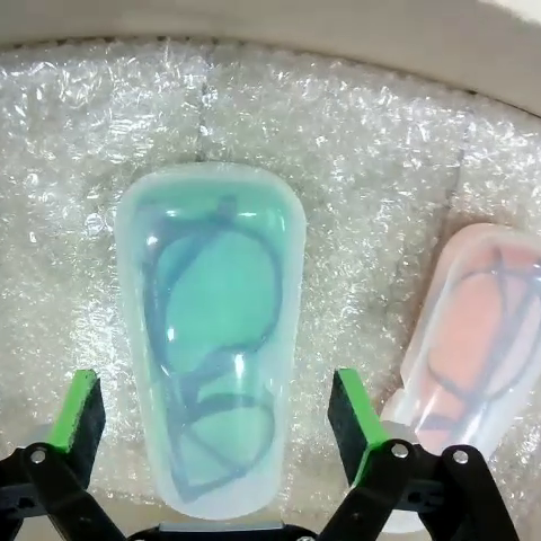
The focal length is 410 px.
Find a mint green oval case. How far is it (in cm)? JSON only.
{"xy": [210, 338], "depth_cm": 14.3}
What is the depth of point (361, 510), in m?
0.075
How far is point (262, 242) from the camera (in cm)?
13.2
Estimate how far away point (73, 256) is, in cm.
15.1
